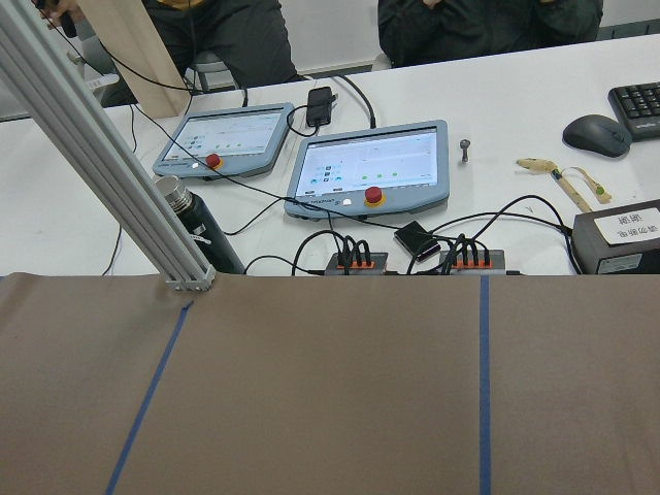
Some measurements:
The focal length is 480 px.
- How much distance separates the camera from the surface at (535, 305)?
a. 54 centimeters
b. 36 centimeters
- a
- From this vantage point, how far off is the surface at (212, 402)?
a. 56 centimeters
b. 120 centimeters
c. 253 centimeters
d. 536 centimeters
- a
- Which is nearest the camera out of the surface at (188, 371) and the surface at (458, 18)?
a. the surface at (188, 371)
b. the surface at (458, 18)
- a
